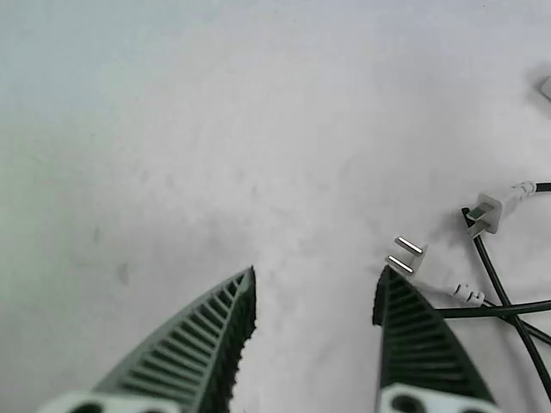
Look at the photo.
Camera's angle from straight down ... 24°
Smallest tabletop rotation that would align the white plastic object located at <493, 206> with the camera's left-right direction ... 41°
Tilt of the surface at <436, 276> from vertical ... 78°
